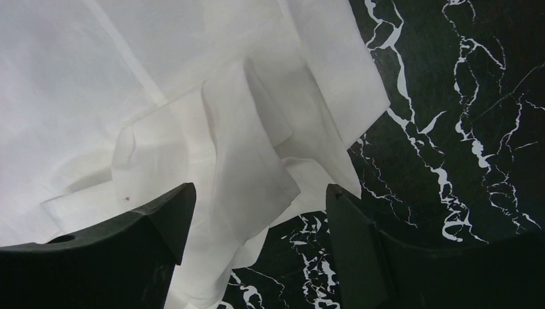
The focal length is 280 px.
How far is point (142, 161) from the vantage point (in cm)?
20.3

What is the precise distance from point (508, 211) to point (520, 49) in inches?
5.65

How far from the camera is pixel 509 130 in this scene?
21.5 cm

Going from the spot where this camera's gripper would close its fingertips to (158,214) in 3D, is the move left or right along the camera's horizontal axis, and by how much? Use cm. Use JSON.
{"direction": "left", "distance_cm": 3.4}

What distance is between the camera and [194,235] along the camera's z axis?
0.594 ft

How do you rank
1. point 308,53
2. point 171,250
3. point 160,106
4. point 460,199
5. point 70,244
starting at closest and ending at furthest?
point 70,244, point 171,250, point 308,53, point 160,106, point 460,199

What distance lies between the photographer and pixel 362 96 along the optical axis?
0.197 m

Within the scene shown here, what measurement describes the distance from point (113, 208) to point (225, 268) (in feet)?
0.333

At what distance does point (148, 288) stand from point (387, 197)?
0.679 ft

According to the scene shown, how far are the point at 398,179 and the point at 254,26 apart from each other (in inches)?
6.58

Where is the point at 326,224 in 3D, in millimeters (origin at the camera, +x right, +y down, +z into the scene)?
(50, 62, 257)

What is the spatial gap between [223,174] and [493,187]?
0.233m

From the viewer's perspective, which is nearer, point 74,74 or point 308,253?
point 74,74

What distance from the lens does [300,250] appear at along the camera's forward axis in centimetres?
27.2

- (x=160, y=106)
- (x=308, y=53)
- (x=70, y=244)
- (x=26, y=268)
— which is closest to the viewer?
(x=26, y=268)

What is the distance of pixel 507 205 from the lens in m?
0.246

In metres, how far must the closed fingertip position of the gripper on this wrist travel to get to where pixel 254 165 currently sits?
0.019

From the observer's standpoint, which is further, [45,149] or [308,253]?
[308,253]

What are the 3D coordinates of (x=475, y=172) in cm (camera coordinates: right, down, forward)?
(17.0, 1.2, 23.2)

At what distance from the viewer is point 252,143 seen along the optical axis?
16.1 centimetres

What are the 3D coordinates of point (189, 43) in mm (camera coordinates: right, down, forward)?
(-55, -75, 183)

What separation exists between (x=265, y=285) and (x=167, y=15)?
26.2 cm

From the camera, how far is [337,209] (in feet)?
0.406

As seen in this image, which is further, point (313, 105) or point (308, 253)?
point (308, 253)

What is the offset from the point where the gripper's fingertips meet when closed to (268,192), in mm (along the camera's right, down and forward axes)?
(5, 4, 18)

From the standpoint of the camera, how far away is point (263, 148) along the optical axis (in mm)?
161

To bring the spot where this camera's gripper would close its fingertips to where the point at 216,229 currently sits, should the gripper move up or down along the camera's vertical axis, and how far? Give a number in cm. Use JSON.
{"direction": "down", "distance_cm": 2.7}
